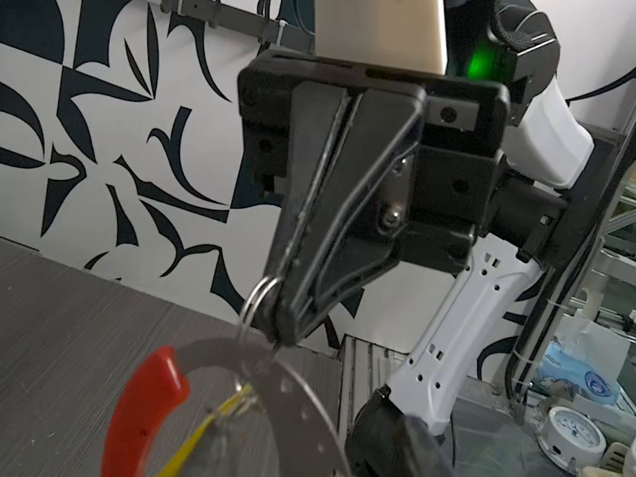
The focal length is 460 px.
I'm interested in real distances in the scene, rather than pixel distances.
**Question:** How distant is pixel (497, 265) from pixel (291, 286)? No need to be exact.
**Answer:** The Euclidean distance from pixel (291, 286) to pixel (497, 265) measures 16 in.

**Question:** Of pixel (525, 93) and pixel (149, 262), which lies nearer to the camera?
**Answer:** Between pixel (525, 93) and pixel (149, 262), the one more in the foreground is pixel (525, 93).

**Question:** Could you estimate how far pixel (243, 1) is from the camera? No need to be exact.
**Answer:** Relative to the camera, pixel (243, 1) sits at a depth of 26 in.

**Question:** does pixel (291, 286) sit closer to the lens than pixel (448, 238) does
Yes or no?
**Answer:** yes

